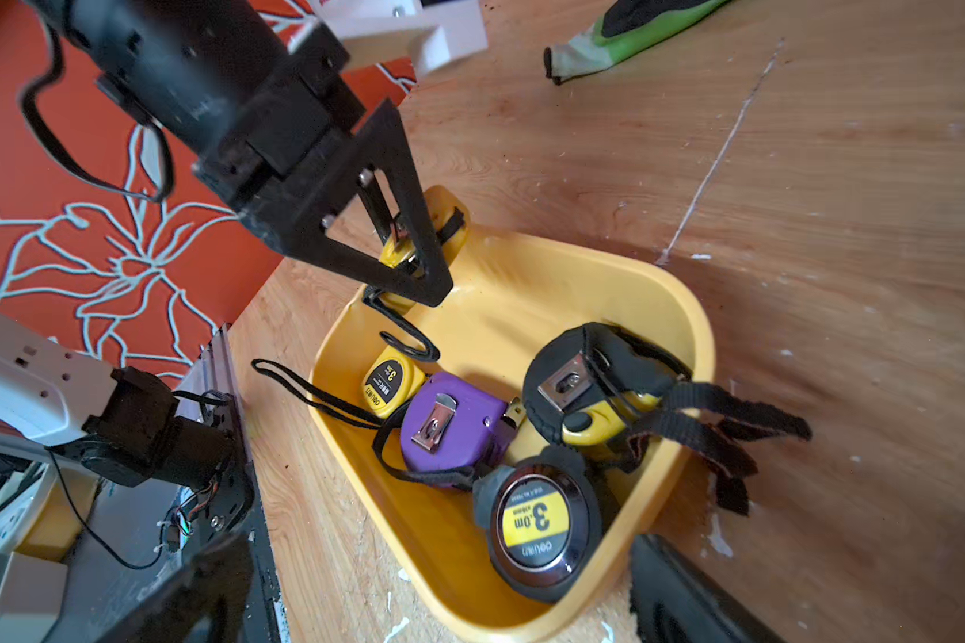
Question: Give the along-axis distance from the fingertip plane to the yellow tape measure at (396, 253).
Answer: 14.7 cm

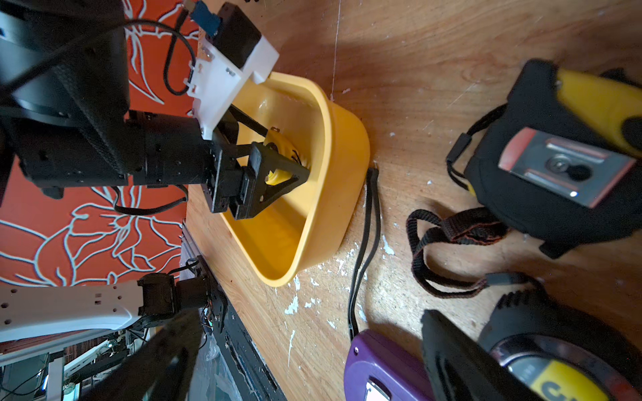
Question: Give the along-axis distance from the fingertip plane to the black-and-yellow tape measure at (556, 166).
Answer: 2.4 cm

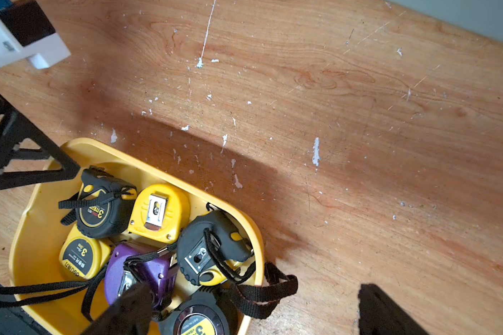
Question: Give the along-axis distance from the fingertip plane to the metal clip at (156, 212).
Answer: 13.2 cm

